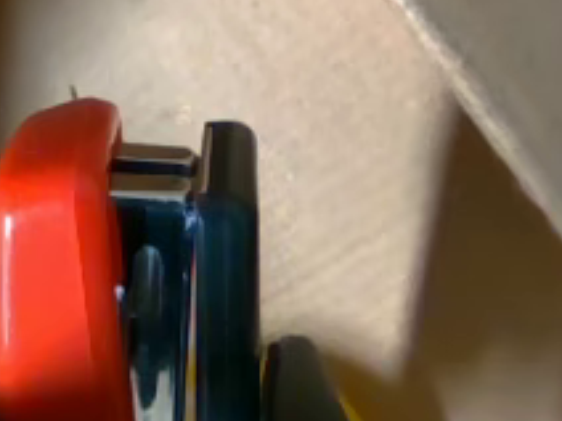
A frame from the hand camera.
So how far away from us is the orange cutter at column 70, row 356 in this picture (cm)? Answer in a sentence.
The range from the camera to the orange cutter at column 70, row 356 is 7.2 centimeters.
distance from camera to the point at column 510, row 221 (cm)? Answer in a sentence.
Relative to the camera, the point at column 510, row 221 sits at a depth of 16.4 centimeters.
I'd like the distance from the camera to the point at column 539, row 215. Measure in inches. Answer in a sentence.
The camera is separated from the point at column 539, row 215 by 6.4 inches.
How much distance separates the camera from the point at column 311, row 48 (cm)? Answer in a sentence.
The depth of the point at column 311, row 48 is 16.0 centimeters.
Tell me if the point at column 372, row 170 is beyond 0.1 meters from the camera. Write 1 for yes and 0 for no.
1
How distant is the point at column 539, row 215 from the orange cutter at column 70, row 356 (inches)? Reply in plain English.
Straight-line distance, the orange cutter at column 70, row 356 to the point at column 539, row 215: 4.4 inches.
